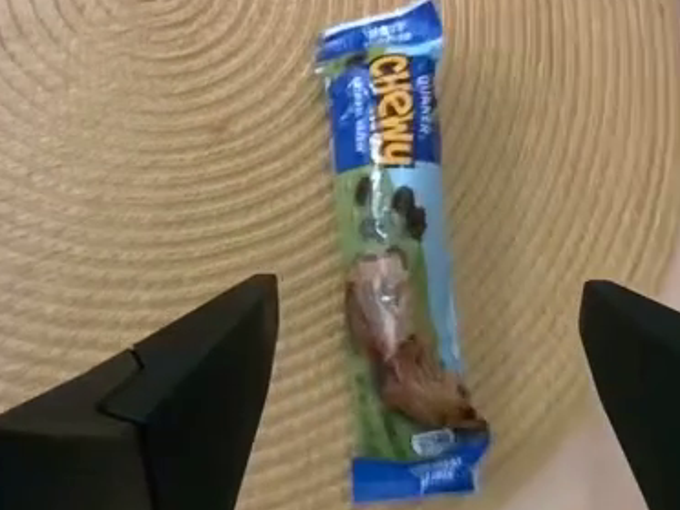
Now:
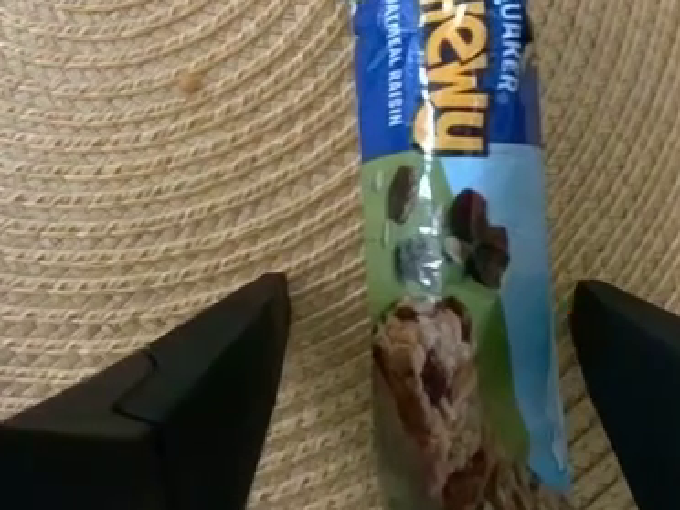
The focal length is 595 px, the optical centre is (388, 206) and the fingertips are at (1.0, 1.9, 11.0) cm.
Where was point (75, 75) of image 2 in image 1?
[140, 117]
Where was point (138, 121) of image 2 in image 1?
[182, 148]
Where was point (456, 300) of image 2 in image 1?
[398, 247]
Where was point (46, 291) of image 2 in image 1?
[117, 258]
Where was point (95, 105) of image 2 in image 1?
[153, 136]
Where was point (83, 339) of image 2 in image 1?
[142, 291]
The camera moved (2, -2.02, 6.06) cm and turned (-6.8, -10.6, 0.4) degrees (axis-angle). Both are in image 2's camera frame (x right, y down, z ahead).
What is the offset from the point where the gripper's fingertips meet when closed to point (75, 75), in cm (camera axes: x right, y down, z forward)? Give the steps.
Match in image 1: (140, 117)
Lens distortion: small
With the camera's turn undone = (140, 117) rotated by (6.8, 10.6, -0.4) degrees = (256, 52)
Disparity in x = 256 - 75 = 181 px
Pixels from centre = 256 - 388 = -132 px
Depth = (focal length * move right - pixels from centre * move ahead) / disparity = (595 * 2 - (-132) * 6.06) / 181 = (1190 - (-799.92)) / 181 = 1989.92 / 181 = 11.0 cm
Right of the camera = (x - centre x) * depth / focal length = (75 - 388) * 11.0 / 595 = -5.8 cm
Down from the camera = (y - centre y) * depth / focal length = (75 - 206) * 11.0 / 595 = -2.4 cm
From the fingertips = (right, down, depth) - fingertips = (-5.8, -2.4, 11.0) - (1.0, 1.9, 11.0) = (-6.8, -4.3, 0.0) cm
Is that point where the fingertips would close? no
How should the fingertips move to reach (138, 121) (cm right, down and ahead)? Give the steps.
Match in image 1: (182, 148)
Lens distortion: small
With the camera's turn undone = (182, 148) rotated by (6.8, 10.6, -0.4) degrees = (296, 81)
Disparity in x = 296 - 138 = 158 px
Pixels from centre = 296 - 388 = -92 px
Depth = (focal length * move right - pixels from centre * move ahead) / disparity = (595 * 2 - (-92) * 6.06) / 158 = (1190 - (-557.52)) / 158 = 1747.52 / 158 = 11.1 cm
Right of the camera = (x - centre x) * depth / focal length = (138 - 388) * 11.1 / 595 = -4.7 cm
Down from the camera = (y - centre y) * depth / focal length = (121 - 206) * 11.1 / 595 = -1.6 cm
From the fingertips = (right, down, depth) - fingertips = (-4.7, -1.6, 11.1) - (1.0, 1.9, 11.0) = (-5.7, -3.5, 0.1) cm
Is that point where the fingertips would close? no
